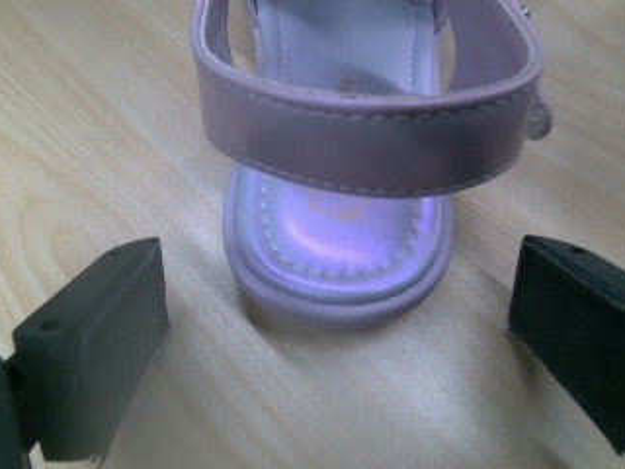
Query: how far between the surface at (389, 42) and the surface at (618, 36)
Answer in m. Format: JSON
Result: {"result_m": 0.089}
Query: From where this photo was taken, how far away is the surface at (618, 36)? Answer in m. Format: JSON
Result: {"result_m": 0.152}
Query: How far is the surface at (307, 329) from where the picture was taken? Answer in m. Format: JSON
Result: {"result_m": 0.101}
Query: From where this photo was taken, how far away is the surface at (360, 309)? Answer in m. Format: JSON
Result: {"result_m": 0.089}
